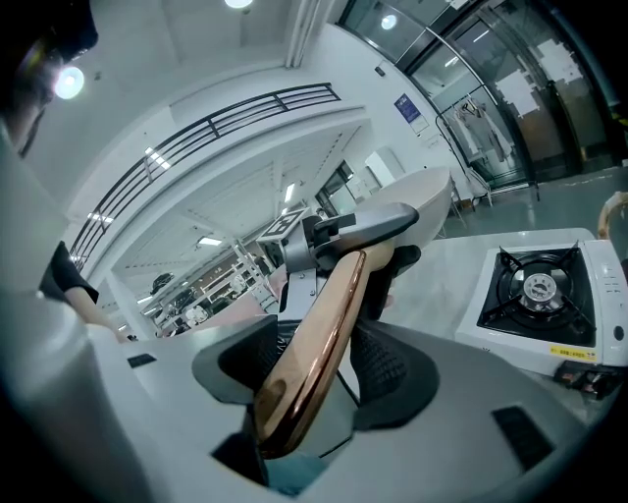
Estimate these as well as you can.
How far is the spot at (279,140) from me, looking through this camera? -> About 1.802 meters.
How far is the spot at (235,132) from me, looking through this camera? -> About 1.572 meters.
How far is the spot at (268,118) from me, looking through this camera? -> About 1.707 meters.
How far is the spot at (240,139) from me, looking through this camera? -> About 1.573 meters.
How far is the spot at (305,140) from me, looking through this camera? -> About 2.078 meters.
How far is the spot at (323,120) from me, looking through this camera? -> About 2.005 meters.
